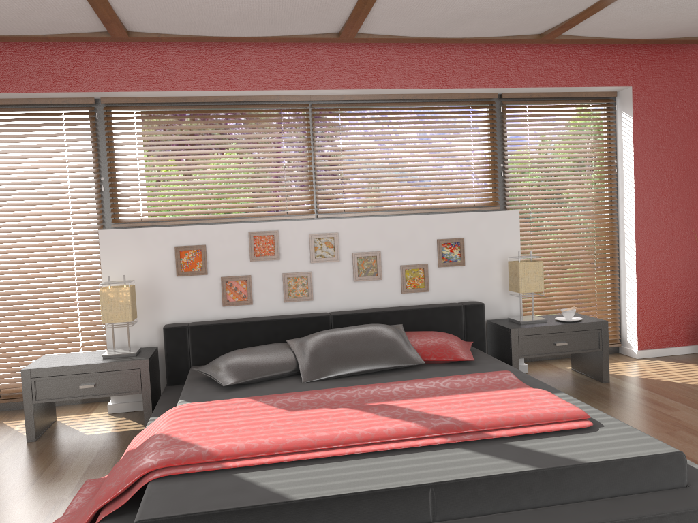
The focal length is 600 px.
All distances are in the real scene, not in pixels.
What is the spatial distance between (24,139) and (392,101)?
2.57 metres

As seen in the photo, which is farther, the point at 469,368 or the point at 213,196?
the point at 213,196

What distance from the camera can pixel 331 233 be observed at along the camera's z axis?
4.15 metres

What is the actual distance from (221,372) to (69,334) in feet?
4.92

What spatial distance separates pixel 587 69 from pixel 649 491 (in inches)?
134

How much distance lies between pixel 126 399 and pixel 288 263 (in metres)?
1.39

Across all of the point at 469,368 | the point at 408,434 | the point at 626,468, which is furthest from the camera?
the point at 469,368

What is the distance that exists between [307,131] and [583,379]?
8.59 feet

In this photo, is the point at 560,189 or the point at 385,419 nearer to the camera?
the point at 385,419

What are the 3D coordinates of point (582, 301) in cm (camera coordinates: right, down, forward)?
(186, 32, 482)

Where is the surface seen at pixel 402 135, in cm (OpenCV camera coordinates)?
(40, -95, 456)

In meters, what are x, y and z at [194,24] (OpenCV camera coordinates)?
(-0.88, -1.36, 3.45)

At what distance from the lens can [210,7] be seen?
124 inches

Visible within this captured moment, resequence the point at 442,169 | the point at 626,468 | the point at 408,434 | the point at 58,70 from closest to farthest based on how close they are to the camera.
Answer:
the point at 626,468
the point at 408,434
the point at 58,70
the point at 442,169

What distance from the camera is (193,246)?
13.1ft

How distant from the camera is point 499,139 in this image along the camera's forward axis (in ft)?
15.3

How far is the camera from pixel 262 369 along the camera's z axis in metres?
3.33

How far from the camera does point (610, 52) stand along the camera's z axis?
456 centimetres

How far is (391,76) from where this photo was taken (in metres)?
4.28

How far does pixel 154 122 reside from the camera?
13.7 ft

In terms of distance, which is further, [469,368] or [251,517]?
[469,368]

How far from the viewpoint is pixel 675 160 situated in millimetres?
4707

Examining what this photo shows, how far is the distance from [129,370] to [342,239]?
1.60m
